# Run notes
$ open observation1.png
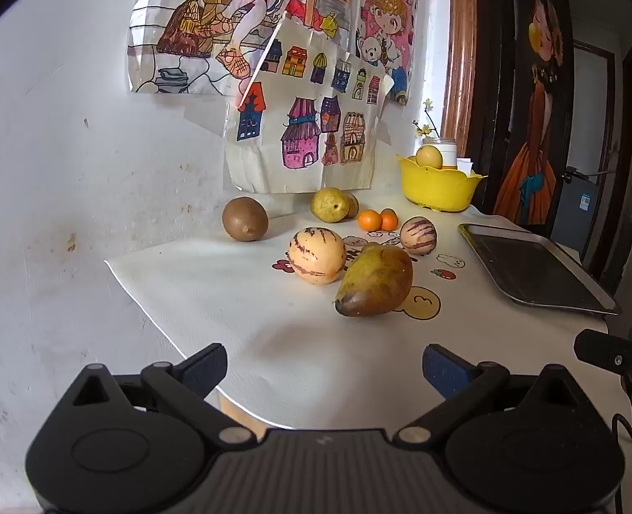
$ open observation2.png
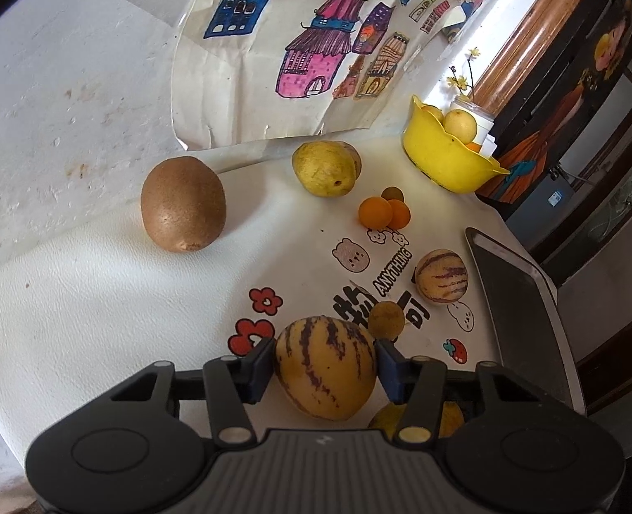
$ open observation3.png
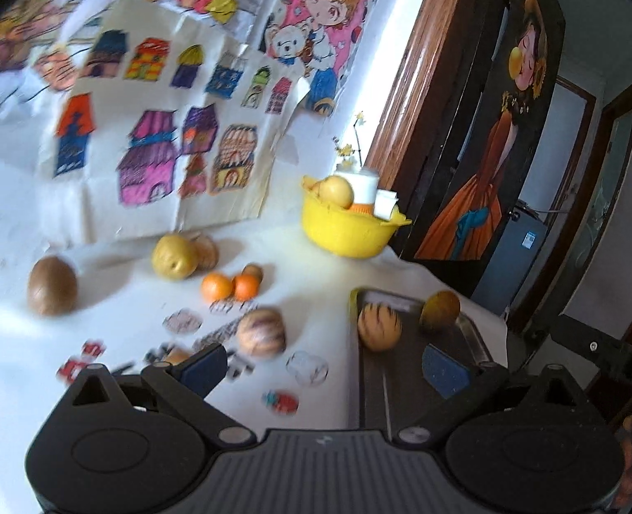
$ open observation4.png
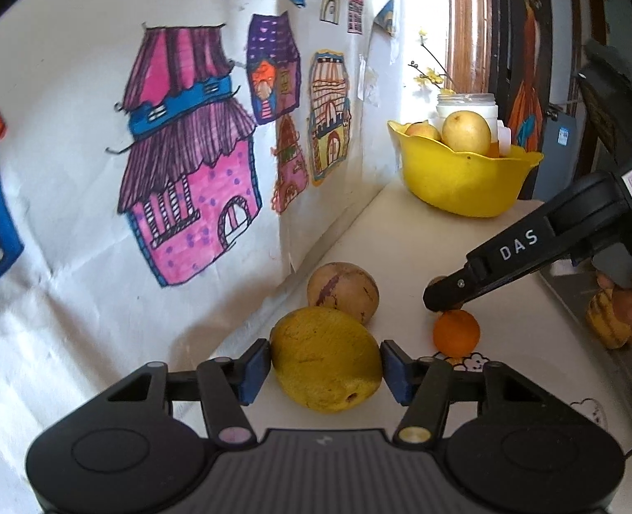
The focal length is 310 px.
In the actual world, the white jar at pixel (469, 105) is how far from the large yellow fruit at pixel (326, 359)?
Roughly 0.334 m in a straight line.

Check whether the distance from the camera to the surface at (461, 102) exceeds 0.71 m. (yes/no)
no

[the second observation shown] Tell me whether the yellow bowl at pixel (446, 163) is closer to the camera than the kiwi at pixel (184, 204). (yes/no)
no

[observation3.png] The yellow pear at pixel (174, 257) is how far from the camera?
Roughly 0.313 m from the viewpoint.

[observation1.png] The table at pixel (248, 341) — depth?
Estimated at 0.202 m.

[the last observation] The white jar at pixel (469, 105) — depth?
Estimated at 0.299 m.

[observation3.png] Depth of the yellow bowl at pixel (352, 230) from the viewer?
Roughly 0.503 m.

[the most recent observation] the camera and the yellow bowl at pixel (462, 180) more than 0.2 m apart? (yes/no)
yes

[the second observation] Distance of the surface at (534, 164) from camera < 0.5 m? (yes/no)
no

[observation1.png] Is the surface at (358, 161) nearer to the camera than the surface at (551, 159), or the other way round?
The surface at (358, 161), by the look of it.

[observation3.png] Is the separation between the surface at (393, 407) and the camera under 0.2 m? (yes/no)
no

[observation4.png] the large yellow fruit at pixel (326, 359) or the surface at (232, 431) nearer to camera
The surface at (232, 431) is the nearer one.

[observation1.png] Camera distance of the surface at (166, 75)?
I'd say 0.262 m.

